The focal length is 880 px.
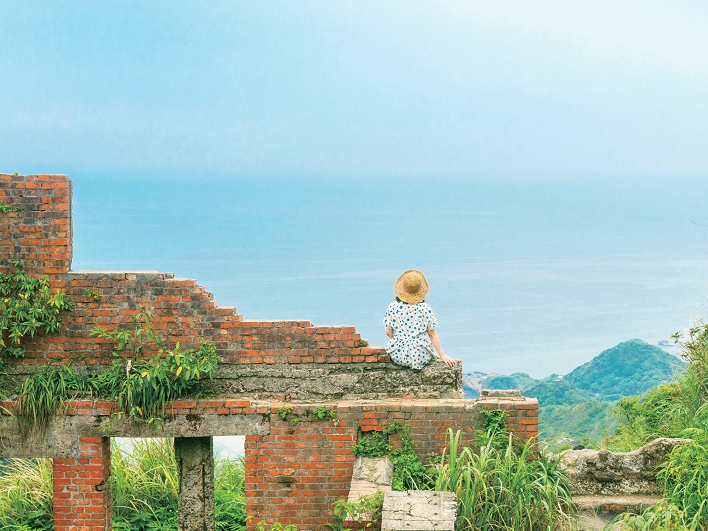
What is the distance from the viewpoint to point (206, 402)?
8924mm

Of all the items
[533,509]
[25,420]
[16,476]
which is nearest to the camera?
[533,509]

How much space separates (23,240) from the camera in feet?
30.2

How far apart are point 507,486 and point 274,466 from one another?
8.04 ft

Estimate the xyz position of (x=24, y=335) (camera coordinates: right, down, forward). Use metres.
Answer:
(-3.45, 0.73, 9.23)

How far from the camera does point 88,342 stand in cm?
922

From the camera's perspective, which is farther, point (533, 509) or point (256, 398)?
point (256, 398)

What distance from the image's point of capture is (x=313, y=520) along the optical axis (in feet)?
29.1

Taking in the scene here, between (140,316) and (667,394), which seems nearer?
(140,316)

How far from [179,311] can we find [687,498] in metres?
5.21

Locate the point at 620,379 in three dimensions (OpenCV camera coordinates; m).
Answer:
(8.04, 3.44, 26.76)

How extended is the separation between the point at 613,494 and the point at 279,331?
3.81 metres

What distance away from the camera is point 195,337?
917cm

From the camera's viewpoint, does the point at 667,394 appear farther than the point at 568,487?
Yes

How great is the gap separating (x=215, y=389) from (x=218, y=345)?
0.46 m

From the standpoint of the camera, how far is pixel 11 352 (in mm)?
9233

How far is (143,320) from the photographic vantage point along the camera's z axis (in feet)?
30.1

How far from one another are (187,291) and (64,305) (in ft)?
4.21

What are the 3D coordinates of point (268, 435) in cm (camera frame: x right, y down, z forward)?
(-86, 171, 890)

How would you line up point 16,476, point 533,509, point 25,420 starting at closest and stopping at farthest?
point 533,509 < point 25,420 < point 16,476

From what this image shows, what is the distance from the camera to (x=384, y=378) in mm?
9214

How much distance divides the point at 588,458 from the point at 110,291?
5229 mm

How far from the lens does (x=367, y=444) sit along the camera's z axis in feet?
28.8
